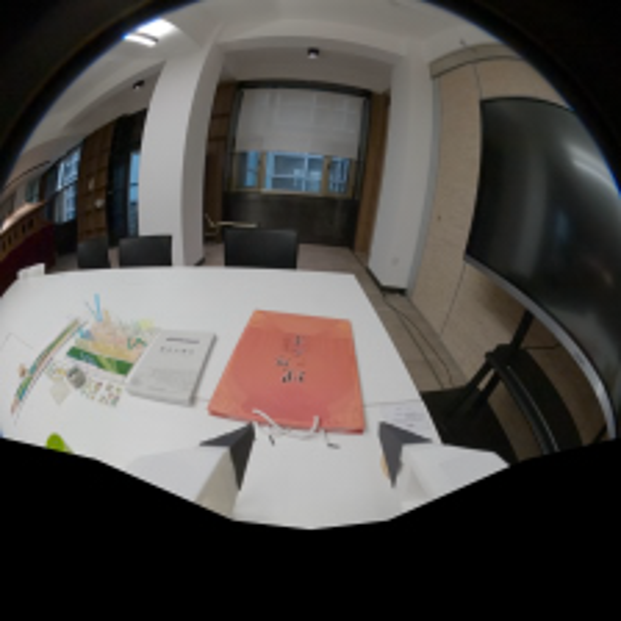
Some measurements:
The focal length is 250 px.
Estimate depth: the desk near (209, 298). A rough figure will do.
80 cm from the camera.
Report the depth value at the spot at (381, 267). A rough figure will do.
Close to 275 cm.
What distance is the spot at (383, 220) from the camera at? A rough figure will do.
It's roughly 268 cm from the lens.
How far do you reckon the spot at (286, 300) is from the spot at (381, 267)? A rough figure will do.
I get 218 cm.
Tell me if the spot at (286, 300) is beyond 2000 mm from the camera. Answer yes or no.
no
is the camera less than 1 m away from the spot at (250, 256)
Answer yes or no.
no
